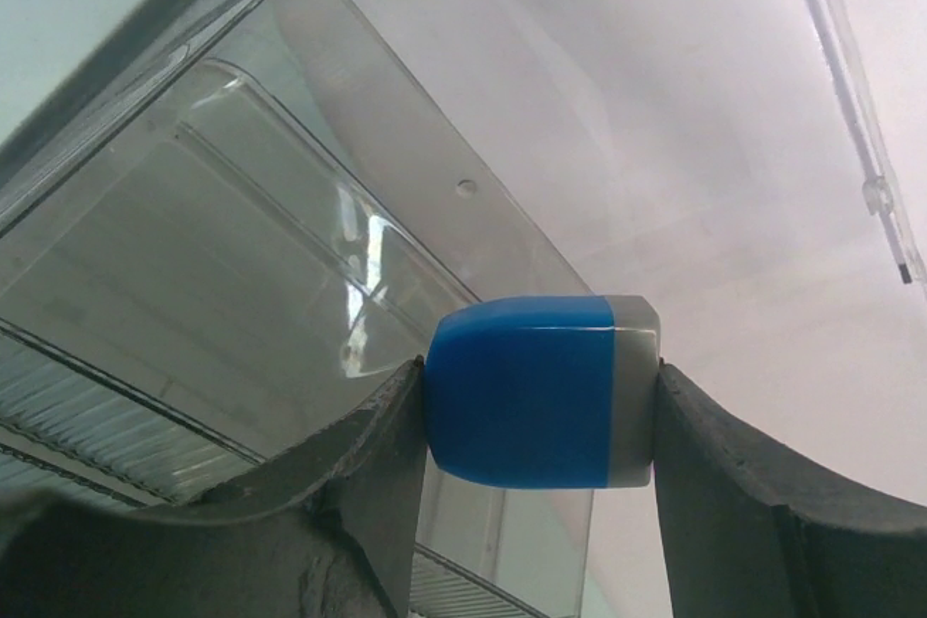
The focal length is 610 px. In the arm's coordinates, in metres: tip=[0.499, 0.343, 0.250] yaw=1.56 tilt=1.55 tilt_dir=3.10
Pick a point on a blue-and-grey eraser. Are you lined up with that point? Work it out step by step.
Blue-and-grey eraser: at (540, 362)
Where the gripper would land, going straight down: (541, 374)
Offset right in the image ~ -0.016 m
Offset up in the image ~ -0.008 m
Image right, in the arm's axes = (cos(yaw), sin(yaw)) = (cos(1.56), sin(1.56)) = (0.011, 1.000)
Image up, in the arm's axes = (-sin(yaw), cos(yaw)) = (-1.000, 0.011)
Move = offset right * image right + offset up * image up = -0.016 * (0.011, 1.000) + (-0.008) * (-1.000, 0.011) = (0.008, -0.016) m
Target = tip + move = (0.499, 0.343) + (0.008, -0.016) = (0.507, 0.327) m
Length of the move = sqrt(0.008**2 + (-0.016)**2) = 0.018 m
Lined up (within 0.02 m)? 0.018 < 0.02, so yes
